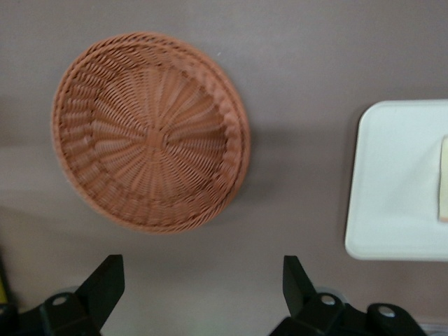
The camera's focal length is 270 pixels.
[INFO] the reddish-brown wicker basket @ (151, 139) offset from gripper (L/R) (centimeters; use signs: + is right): -10.4
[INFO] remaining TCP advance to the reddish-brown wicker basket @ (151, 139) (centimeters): 28.0
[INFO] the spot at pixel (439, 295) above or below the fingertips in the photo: below
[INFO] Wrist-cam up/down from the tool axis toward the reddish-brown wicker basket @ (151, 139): up
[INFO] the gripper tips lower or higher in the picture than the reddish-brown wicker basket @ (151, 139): lower
